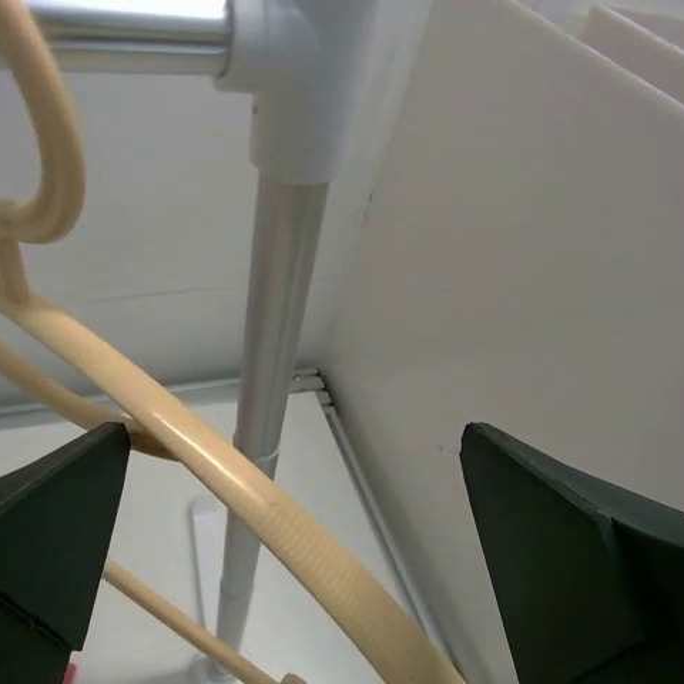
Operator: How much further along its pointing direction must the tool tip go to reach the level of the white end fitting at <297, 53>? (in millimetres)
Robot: About 41 millimeters.
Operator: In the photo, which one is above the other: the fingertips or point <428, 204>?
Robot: Point <428, 204> appears above the fingertips in the photo.
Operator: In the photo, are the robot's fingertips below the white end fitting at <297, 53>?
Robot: Yes.
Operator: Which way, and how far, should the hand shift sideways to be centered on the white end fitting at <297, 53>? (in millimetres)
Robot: It's 2 millimeters to the right.
